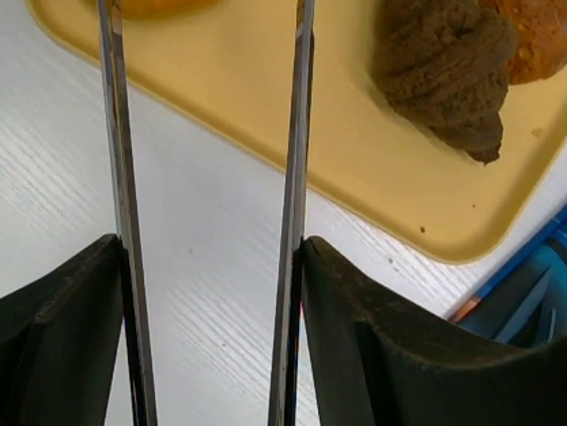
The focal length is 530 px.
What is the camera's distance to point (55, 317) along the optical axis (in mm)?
88

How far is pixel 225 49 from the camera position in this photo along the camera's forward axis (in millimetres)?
280

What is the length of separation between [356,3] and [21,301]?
0.822 ft

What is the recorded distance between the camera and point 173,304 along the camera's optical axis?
12.11 inches

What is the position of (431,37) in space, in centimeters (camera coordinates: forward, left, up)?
(25.8, -7.1, 8.4)

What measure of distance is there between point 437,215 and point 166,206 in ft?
0.527

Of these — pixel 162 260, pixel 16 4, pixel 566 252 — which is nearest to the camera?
pixel 16 4

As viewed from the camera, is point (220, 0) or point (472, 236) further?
point (472, 236)

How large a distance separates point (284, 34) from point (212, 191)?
0.094 m

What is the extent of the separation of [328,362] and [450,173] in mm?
235

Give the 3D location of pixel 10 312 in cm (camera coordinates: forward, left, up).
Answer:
(8.7, 4.7, -1.7)

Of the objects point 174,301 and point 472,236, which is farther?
point 472,236

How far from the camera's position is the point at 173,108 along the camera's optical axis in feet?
0.904

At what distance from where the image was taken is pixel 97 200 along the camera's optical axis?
284 mm

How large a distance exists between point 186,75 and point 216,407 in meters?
0.199

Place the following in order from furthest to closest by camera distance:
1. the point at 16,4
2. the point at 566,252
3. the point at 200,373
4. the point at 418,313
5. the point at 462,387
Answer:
the point at 566,252 > the point at 200,373 > the point at 16,4 > the point at 418,313 > the point at 462,387

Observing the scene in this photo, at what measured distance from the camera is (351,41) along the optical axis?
293 millimetres

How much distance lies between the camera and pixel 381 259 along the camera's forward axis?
1.079 ft

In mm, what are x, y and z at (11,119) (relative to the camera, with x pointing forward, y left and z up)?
(265, 143, 49)

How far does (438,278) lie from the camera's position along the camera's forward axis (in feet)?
1.114

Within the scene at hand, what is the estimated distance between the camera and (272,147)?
11.73 inches

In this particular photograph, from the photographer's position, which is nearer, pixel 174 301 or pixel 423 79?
pixel 423 79

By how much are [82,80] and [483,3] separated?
222 mm
